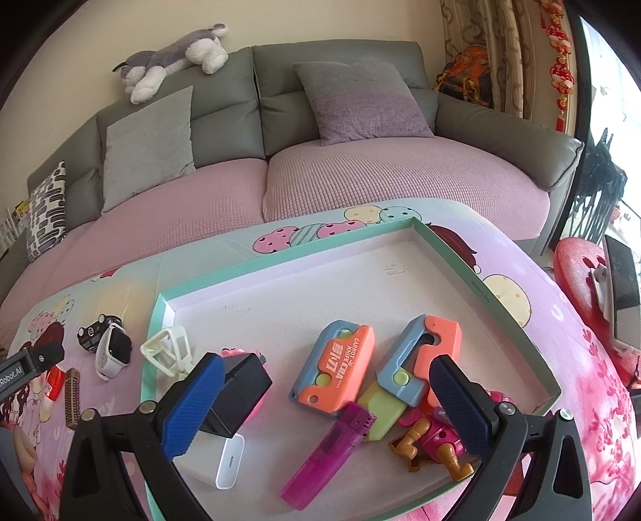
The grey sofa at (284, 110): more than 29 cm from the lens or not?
yep
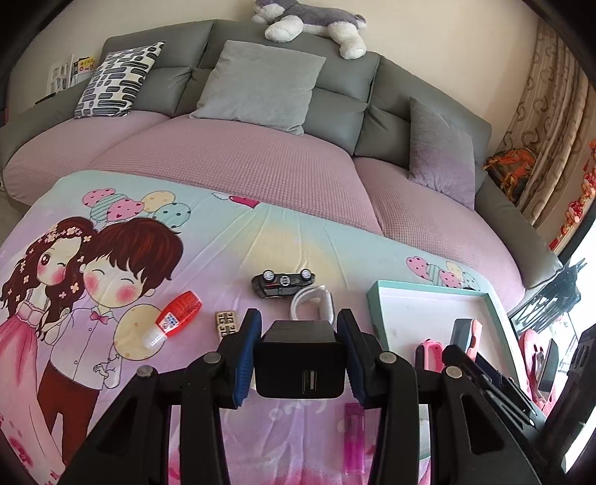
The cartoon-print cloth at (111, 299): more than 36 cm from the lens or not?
nope
